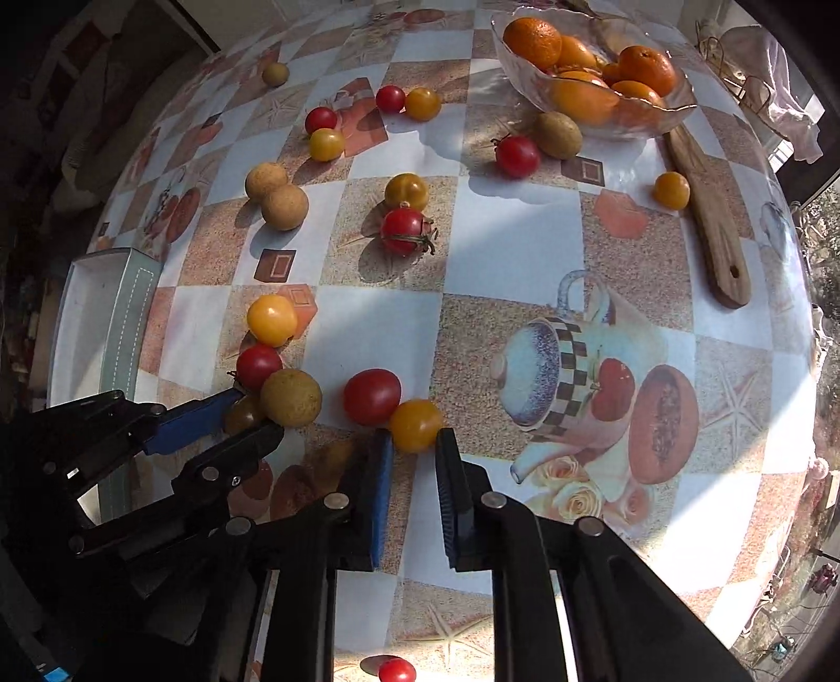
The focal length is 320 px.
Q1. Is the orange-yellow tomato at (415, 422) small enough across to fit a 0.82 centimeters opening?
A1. no

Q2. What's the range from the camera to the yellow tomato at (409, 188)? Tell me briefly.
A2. Estimated at 13.1 centimeters.

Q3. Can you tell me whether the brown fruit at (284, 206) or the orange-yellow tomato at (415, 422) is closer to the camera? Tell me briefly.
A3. The orange-yellow tomato.

